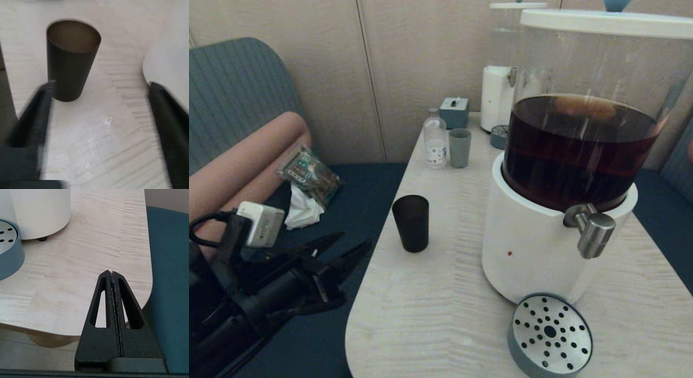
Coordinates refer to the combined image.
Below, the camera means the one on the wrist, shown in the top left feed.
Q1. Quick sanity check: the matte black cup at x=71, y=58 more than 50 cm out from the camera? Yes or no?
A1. no

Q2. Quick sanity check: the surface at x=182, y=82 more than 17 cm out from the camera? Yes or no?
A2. yes

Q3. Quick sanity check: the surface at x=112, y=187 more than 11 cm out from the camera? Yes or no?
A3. yes

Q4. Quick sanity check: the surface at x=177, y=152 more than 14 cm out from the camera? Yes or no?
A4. no

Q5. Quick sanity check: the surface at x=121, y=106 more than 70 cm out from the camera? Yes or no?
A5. no

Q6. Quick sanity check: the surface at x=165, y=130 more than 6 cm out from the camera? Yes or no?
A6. yes

